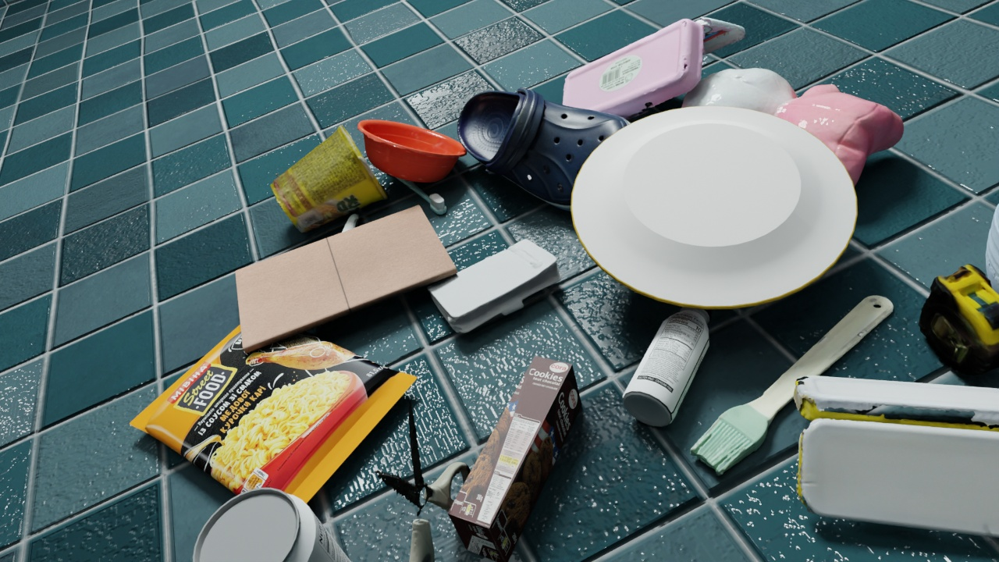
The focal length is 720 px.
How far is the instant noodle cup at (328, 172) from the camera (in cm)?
82.8
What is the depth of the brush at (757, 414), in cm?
54.0
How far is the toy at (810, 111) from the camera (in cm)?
71.7
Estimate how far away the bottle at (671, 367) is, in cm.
56.2
